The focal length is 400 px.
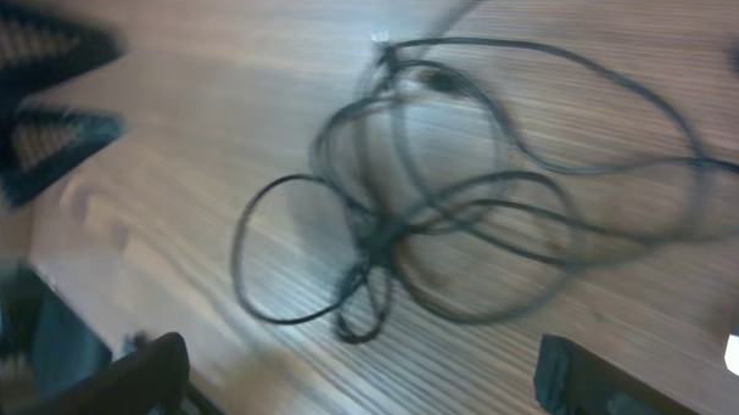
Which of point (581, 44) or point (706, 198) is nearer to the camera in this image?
point (706, 198)

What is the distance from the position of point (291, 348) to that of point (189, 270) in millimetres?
167

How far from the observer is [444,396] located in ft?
0.91

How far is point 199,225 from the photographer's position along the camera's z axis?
43.1cm

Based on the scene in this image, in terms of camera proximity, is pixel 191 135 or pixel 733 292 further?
pixel 191 135

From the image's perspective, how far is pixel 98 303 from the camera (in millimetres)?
567

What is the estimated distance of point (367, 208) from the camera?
12.28 inches

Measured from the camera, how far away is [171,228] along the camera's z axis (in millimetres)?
461

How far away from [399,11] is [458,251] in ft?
0.60

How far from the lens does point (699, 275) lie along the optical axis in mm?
201

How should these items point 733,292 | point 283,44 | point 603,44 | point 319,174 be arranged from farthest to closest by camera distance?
1. point 283,44
2. point 319,174
3. point 603,44
4. point 733,292

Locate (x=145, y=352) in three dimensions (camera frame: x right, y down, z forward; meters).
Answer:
(-0.045, 0.029, 0.078)

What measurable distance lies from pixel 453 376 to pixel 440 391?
0.054 feet

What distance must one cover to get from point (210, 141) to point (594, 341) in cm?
38.6

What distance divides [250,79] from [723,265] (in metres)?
0.38

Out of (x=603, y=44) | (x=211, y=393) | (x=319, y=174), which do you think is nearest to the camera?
(x=603, y=44)

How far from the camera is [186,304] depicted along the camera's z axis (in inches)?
17.55

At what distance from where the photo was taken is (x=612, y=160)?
0.728ft

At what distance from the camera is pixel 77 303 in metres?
0.61

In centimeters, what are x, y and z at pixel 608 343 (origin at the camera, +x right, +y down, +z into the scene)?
(13.6, 7.8, 22.3)

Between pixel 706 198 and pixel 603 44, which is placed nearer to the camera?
pixel 706 198

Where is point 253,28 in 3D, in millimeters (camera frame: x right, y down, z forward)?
(-112, -174, 381)

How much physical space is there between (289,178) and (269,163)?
0.03 meters
